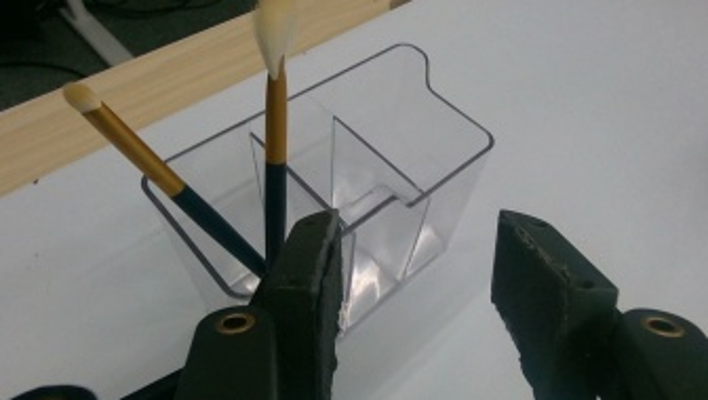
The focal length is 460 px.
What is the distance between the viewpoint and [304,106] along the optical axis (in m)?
0.192

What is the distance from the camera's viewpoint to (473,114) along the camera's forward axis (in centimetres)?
33.3

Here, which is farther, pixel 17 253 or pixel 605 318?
pixel 17 253

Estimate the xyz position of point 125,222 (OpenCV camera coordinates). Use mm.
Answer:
(-126, 13, 260)

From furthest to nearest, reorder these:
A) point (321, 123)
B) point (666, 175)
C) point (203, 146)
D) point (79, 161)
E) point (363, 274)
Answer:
1. point (666, 175)
2. point (79, 161)
3. point (321, 123)
4. point (363, 274)
5. point (203, 146)

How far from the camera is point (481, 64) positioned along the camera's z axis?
369 millimetres

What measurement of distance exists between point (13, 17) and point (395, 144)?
1.532 meters

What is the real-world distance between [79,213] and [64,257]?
0.093 ft

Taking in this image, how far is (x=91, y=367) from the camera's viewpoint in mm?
212

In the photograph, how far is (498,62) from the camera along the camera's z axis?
0.373 m

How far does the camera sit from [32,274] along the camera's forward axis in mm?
239

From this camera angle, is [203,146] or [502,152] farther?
[502,152]

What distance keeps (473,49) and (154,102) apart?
10.01 inches

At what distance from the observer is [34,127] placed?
1.073ft

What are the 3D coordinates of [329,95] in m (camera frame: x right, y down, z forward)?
(-0.010, -0.044, 0.196)

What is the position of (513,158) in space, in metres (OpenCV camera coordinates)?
(0.109, -0.028, 0.309)

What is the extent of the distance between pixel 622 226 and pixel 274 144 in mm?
236

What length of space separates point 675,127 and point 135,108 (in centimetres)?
40.7

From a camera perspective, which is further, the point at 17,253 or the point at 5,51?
the point at 5,51

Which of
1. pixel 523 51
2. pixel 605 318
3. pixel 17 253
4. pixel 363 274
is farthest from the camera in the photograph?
pixel 523 51

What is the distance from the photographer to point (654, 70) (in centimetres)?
38.1

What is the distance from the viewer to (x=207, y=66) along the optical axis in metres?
0.378

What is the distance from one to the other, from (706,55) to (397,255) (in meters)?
0.395
